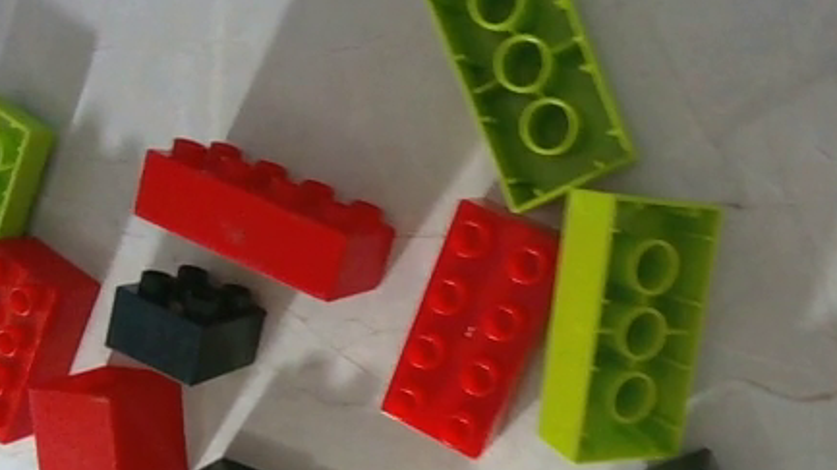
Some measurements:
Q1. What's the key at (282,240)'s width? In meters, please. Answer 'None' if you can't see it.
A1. None

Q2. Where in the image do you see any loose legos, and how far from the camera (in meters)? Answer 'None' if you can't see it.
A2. (472,325), 0.197 m

